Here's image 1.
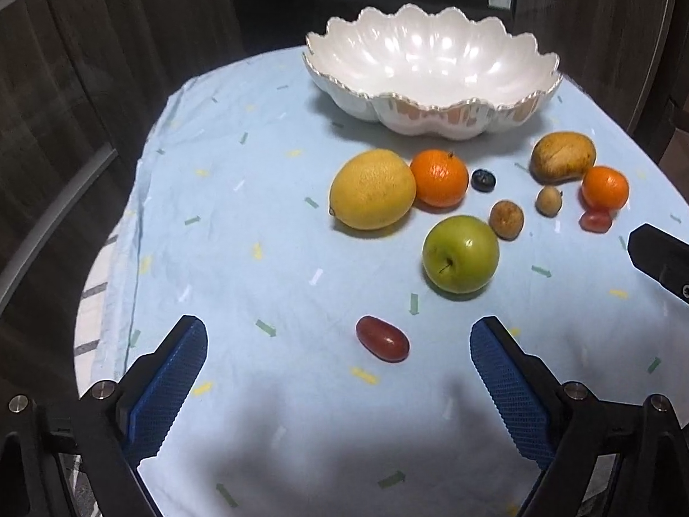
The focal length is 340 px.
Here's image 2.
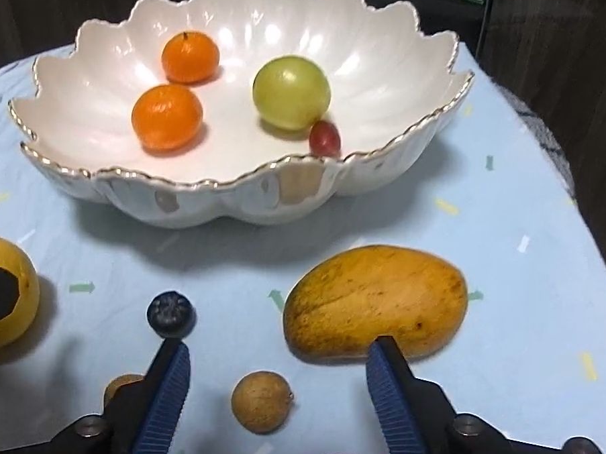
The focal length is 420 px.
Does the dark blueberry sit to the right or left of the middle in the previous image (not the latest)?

right

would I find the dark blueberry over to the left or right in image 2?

left

